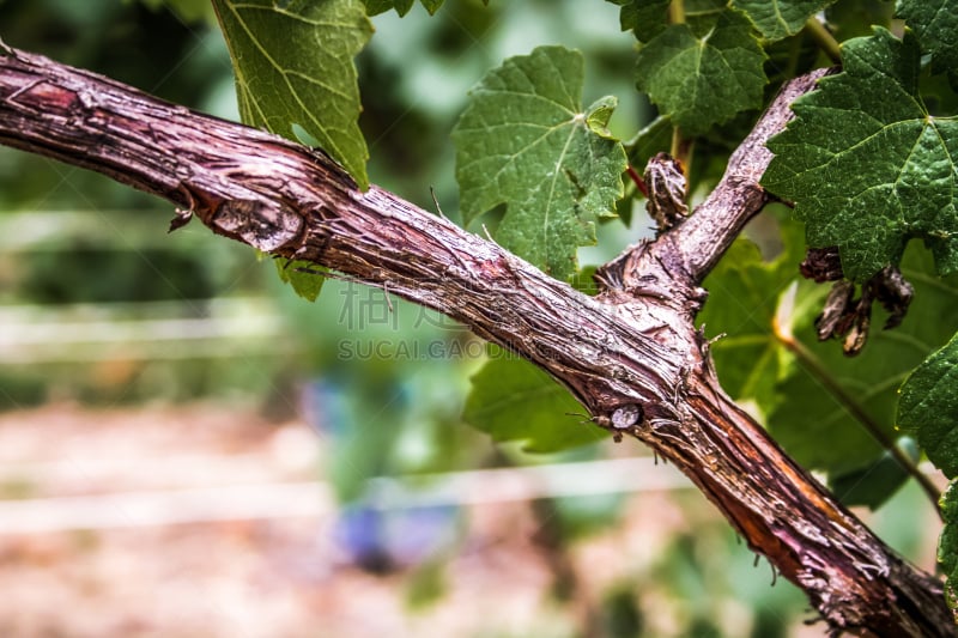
Question: The point at column 176, row 137 is how far from the camera?
Answer: The point at column 176, row 137 appears at a camera distance of 46.1cm.

Question: In this image, which is closer: the point at column 716, row 438 or the leaf stem at column 859, row 413?
Answer: From the camera's viewpoint, the closer of the point at column 716, row 438 and the leaf stem at column 859, row 413 is the point at column 716, row 438.

Question: what's the real distance the green grape leaf at column 539, row 157 to the leaf stem at column 859, row 413
Answer: The vector from the green grape leaf at column 539, row 157 to the leaf stem at column 859, row 413 has a length of 18.9cm.

Question: Let me know the depth of the green grape leaf at column 539, row 157.
Answer: The green grape leaf at column 539, row 157 has a depth from the camera of 55.0cm.

Question: does the camera sit more than 30cm from the point at column 634, row 389
(yes/no)
Answer: Yes.

